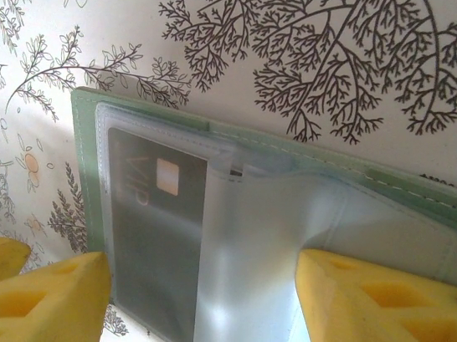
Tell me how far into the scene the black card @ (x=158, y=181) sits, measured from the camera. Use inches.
4.2 inches

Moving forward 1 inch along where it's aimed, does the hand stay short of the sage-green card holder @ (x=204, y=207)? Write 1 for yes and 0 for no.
0

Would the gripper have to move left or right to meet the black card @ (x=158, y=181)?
left

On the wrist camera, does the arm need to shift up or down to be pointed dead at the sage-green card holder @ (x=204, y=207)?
up

